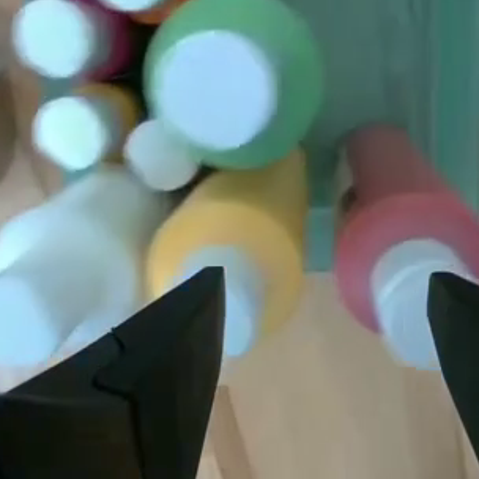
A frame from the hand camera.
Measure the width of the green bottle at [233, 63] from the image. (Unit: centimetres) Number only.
4.9
